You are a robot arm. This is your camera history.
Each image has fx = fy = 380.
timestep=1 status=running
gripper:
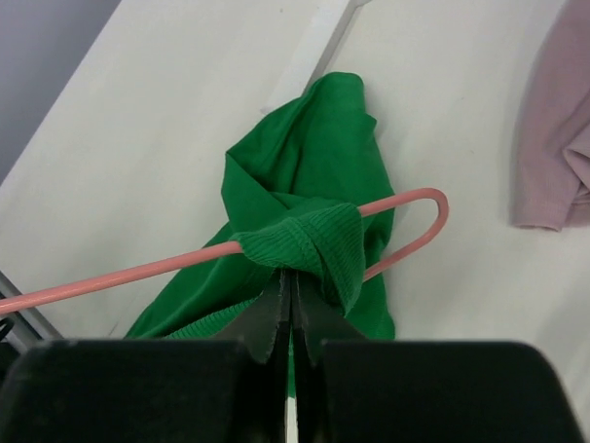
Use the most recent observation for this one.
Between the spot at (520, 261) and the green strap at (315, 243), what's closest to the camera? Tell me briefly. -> Looks like the green strap at (315, 243).
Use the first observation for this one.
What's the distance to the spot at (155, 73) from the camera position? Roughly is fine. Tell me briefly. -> Its depth is about 46cm.
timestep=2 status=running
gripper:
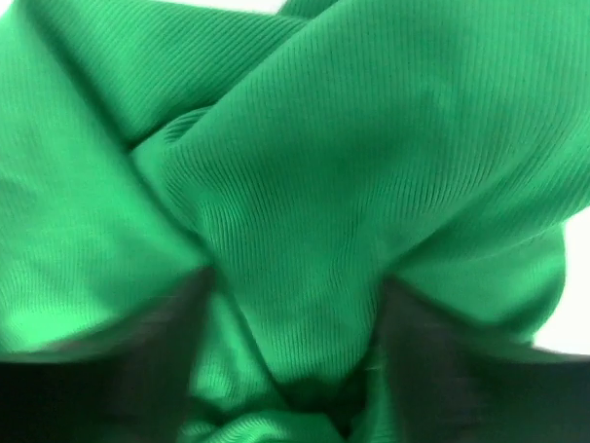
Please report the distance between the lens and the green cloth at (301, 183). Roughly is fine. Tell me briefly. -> 11cm or so.
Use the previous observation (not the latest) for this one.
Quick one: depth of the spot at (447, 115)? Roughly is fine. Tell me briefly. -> 33cm or so.
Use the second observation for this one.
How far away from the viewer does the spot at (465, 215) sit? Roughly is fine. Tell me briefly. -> Maybe 11cm.
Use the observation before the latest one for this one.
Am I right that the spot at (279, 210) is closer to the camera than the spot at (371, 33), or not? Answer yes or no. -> Yes.
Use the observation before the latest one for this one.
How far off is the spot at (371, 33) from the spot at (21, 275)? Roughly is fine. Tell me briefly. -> Roughly 48cm.
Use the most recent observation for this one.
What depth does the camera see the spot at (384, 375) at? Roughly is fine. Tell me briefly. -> Maybe 14cm.
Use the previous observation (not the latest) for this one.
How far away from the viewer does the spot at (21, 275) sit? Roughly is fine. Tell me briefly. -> 45cm.
